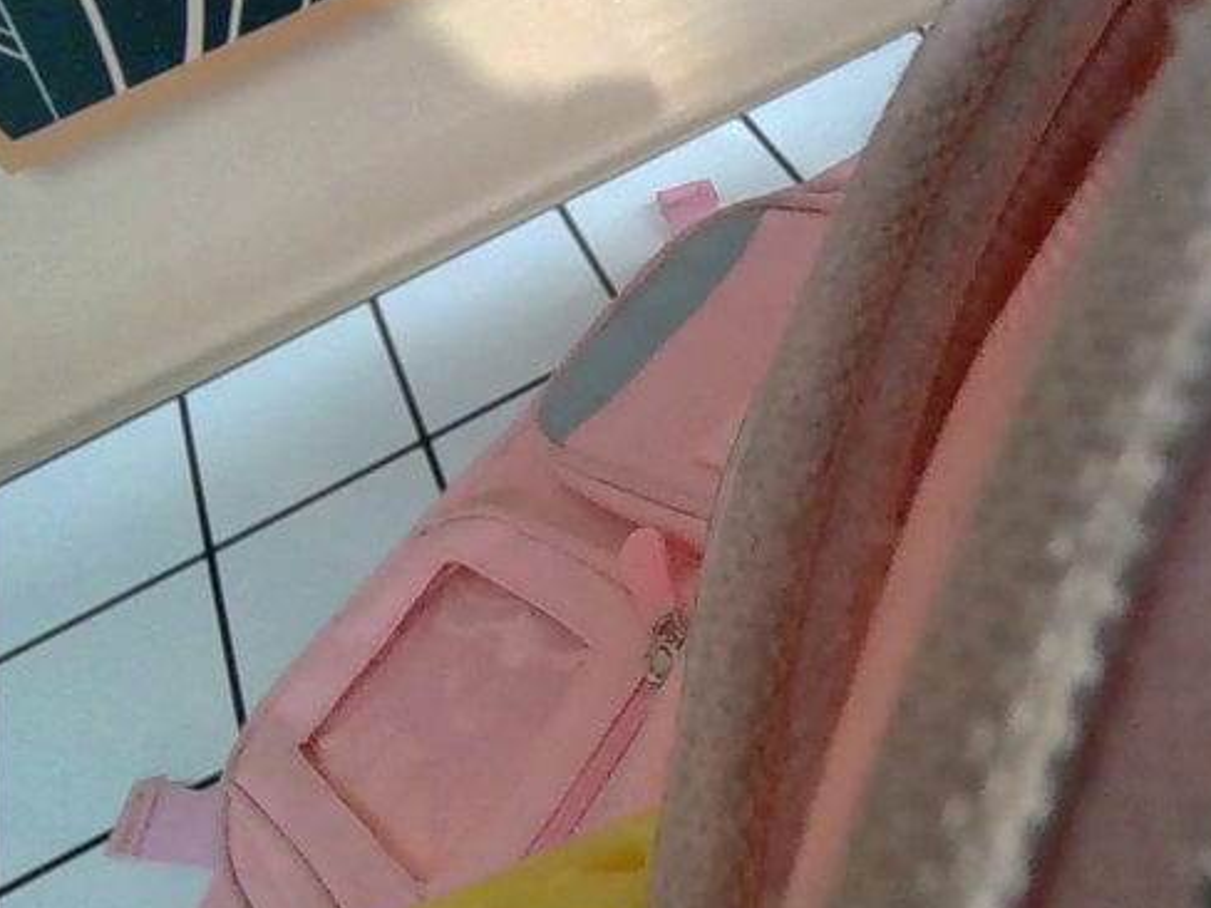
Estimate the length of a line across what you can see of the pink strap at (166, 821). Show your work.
Real span ≈ 2.7 cm
Edge pixels: (162, 862), (171, 783)
Apparent span = √((171 - 162)² + (862 - 783)²) = 80 px
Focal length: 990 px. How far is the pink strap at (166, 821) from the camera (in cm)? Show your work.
Depth = focal length · real span / apparent span = 990 · 2.7 / 80 = 33.4 cm
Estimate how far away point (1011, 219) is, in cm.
6.1
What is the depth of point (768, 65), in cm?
49.1
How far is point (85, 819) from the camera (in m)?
0.351
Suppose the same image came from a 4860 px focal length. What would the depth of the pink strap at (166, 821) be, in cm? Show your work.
Depth = focal length · real span / apparent span = 4860 · 2.7 / 80 = 164.0 cm
